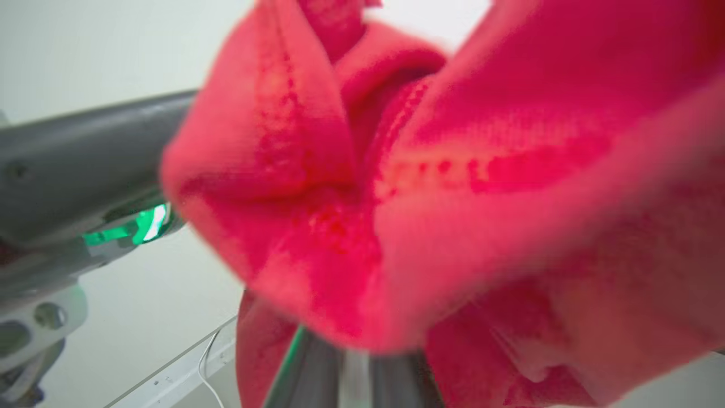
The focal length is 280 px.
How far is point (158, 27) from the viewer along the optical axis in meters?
0.503

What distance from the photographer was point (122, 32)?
1.580 ft

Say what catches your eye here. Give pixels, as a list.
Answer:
- red garment (396, 187)

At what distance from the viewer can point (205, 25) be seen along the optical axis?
532 millimetres
